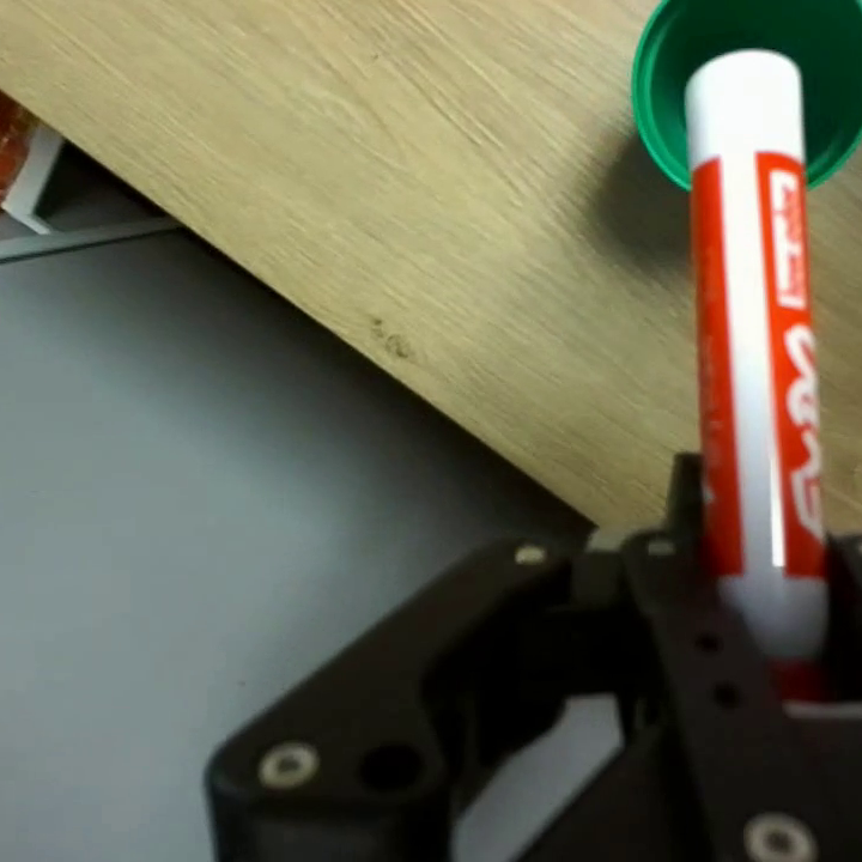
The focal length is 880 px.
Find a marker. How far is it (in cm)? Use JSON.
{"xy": [758, 390], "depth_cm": 13.3}
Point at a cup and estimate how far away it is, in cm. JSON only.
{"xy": [844, 40], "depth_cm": 26.0}
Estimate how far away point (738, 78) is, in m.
0.140
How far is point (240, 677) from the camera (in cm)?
63.2
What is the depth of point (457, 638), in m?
0.106
